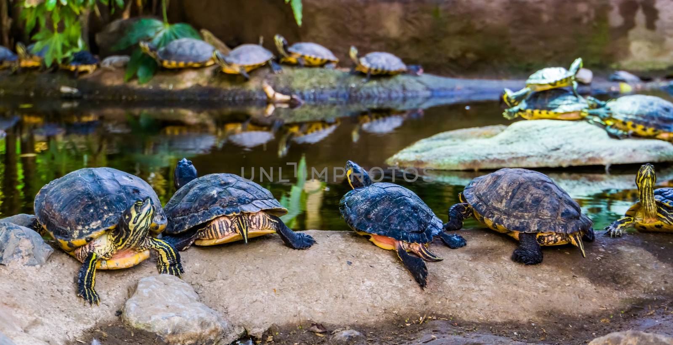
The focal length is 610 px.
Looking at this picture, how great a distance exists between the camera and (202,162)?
593 centimetres

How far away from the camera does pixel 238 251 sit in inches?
125

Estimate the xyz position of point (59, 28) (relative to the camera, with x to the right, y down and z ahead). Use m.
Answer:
(-6.29, -3.27, 13.75)

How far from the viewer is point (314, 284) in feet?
9.52

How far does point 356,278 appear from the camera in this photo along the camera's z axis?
2.96m

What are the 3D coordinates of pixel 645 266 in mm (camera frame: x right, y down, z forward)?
(1626, 497, 3189)

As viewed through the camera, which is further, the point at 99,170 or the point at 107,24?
the point at 107,24

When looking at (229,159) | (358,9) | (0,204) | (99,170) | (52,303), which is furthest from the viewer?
(358,9)

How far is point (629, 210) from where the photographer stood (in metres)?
3.62

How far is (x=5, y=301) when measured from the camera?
2.38 metres

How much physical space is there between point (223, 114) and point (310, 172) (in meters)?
4.54

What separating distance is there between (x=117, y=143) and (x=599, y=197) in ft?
17.2

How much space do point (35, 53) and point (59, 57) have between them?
2299 mm

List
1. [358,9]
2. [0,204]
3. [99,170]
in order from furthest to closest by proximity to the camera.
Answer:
[358,9] → [0,204] → [99,170]

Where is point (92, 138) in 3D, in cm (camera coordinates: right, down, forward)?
(-300, -42, 744)

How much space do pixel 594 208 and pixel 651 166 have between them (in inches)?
45.2

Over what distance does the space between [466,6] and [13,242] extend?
39.5ft

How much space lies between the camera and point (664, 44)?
13.3m

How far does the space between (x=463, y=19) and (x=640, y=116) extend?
304 inches

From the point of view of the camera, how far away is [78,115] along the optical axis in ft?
31.4

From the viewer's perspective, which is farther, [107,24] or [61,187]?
[107,24]

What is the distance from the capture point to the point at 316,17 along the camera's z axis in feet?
44.0

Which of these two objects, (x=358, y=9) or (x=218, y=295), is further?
(x=358, y=9)
